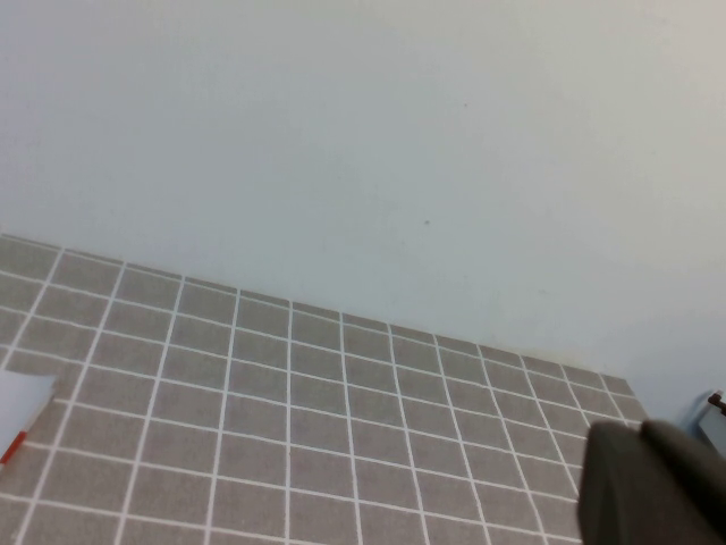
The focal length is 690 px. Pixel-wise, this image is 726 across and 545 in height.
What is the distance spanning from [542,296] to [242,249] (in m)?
0.29

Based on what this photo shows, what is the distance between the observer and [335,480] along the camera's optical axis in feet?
1.55

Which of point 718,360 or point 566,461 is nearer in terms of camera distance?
point 566,461

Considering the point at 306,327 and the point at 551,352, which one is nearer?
the point at 306,327

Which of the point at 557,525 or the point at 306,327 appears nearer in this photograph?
the point at 557,525

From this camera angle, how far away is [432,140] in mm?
551

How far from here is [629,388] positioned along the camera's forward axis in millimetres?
730

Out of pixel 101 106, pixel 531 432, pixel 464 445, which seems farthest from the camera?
pixel 531 432

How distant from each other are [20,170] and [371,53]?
0.28m

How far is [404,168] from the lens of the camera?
56.2 cm

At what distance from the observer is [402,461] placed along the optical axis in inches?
20.14

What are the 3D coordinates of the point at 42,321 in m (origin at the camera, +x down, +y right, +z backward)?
(0.025, -0.227, -0.495)

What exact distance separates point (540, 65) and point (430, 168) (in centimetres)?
11.3

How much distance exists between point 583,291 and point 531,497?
219 mm

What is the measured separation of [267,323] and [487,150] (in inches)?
9.20

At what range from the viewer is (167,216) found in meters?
0.56

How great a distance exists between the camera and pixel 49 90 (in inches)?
19.56

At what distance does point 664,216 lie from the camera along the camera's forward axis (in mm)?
619

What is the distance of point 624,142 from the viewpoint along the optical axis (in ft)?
1.88

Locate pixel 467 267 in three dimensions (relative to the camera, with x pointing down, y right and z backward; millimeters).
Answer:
(-18, 98, -628)

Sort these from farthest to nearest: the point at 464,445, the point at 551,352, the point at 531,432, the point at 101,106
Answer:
the point at 551,352
the point at 531,432
the point at 464,445
the point at 101,106

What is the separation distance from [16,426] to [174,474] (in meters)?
0.10

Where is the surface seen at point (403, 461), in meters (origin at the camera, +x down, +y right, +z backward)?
(0.129, 0.031, -0.512)
